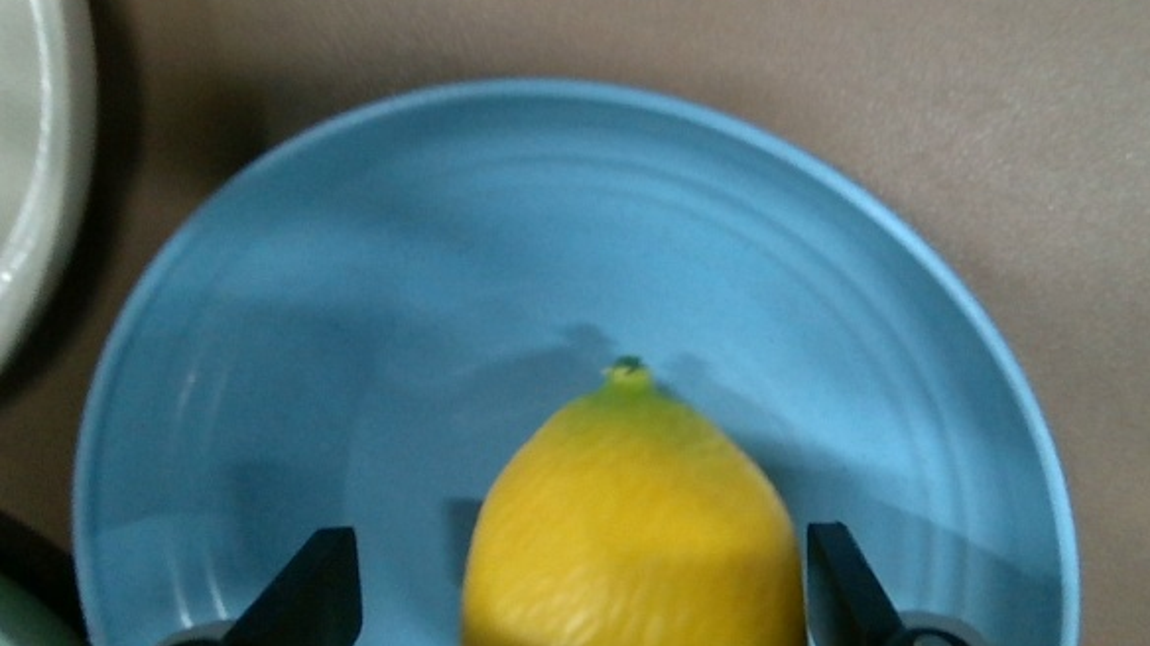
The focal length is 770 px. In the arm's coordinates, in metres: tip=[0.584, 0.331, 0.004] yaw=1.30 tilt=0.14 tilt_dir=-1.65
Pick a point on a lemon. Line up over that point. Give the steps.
Lemon: pixel (633, 578)
Going straight down, the gripper lands at: (584, 534)
Error right in the picture: about 0.016 m
Error up in the picture: about 0.015 m (measured parallel to the ground, though from here the point appears below the landing spot)
Picture right, in the arm's axes = (cos(yaw), sin(yaw)) = (cos(1.30), sin(1.30)) = (0.267, 0.964)
Picture up, in the arm's axes = (-sin(yaw), cos(yaw)) = (-0.964, 0.267)
Move = error right * picture right + error up * picture up = 0.016 * (0.267, 0.964) + 0.015 * (-0.964, 0.267) = (-0.010, 0.019) m
Goal = tip + move = (0.584, 0.331) + (-0.010, 0.019) = (0.574, 0.350) m
Length of the move = sqrt((-0.010)^2 + 0.019^2) = 0.021 m
Lined up before the move (within 0.02 m)? 0.021 >= 0.02, so no
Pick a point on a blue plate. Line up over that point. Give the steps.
Blue plate: pixel (339, 351)
Going straight down, the gripper lands at: (584, 534)
Error right in the picture: about -0.057 m
Error up in the picture: about 0.037 m
Picture right, in the arm's axes = (cos(yaw), sin(yaw)) = (cos(1.30), sin(1.30)) = (0.267, 0.964)
Picture up, in the arm's axes = (-sin(yaw), cos(yaw)) = (-0.964, 0.267)
Move = error right * picture right + error up * picture up = -0.057 * (0.267, 0.964) + 0.037 * (-0.964, 0.267) = (-0.051, -0.045) m
Goal = tip + move = (0.584, 0.331) + (-0.051, -0.045) = (0.533, 0.286) m
Length of the move = sqrt((-0.051)^2 + (-0.045)^2) = 0.068 m
Lined up before the move (within 0.02 m)? 0.068 >= 0.02, so no
